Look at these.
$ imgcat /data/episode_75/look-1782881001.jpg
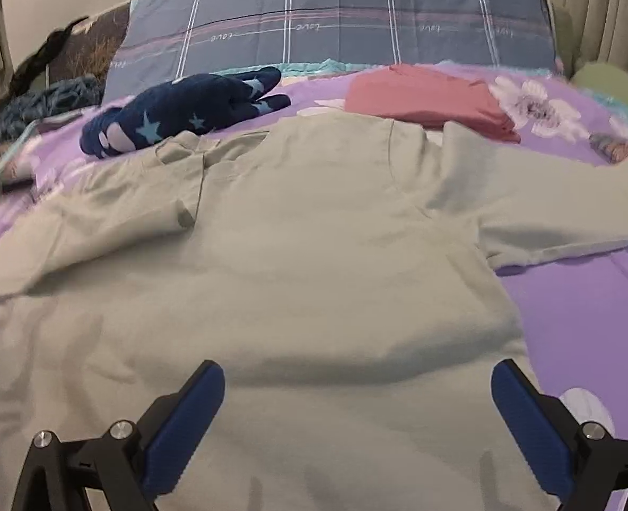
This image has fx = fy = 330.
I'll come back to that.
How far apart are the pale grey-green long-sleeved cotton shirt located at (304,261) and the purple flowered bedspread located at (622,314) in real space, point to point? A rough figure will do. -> 21 centimetres
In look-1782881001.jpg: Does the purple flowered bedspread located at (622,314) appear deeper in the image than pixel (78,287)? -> No
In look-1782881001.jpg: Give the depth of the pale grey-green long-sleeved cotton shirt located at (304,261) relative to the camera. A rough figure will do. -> 20 centimetres
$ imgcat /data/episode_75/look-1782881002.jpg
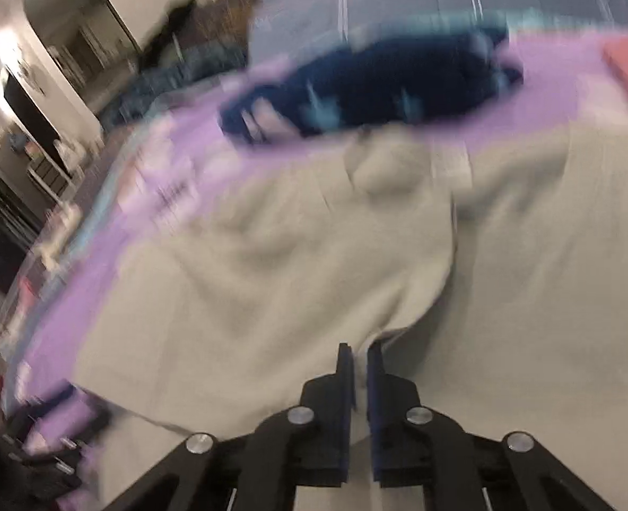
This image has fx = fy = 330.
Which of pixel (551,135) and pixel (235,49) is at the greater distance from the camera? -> Pixel (235,49)
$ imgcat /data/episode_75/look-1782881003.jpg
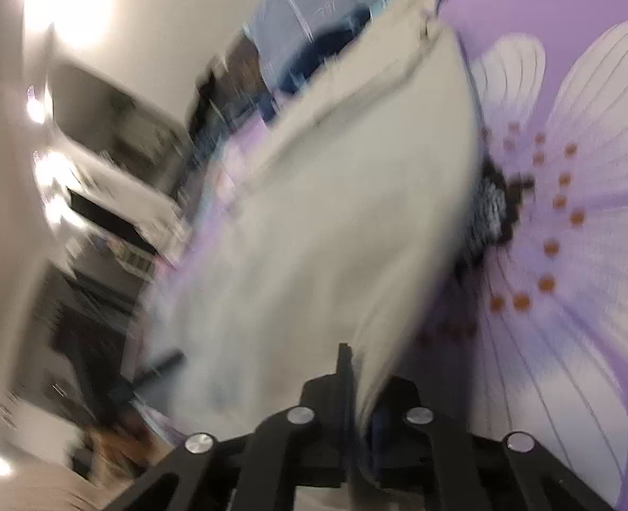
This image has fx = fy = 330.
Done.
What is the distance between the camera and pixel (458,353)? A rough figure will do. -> 12 centimetres
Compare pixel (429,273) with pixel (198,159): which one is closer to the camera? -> Pixel (429,273)
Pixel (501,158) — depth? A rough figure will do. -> 13 centimetres
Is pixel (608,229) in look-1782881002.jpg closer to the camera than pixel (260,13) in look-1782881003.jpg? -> Yes
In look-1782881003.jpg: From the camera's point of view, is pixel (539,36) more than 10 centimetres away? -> Yes
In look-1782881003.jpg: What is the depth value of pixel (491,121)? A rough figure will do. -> 15 centimetres
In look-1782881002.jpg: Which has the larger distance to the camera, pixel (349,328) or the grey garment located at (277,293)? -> The grey garment located at (277,293)
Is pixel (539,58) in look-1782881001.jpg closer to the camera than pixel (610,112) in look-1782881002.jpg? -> No
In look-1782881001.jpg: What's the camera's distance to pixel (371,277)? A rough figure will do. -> 18 centimetres
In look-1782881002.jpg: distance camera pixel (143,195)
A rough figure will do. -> 55 centimetres
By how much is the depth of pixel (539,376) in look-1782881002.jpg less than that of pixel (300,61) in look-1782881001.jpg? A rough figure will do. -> 69 centimetres
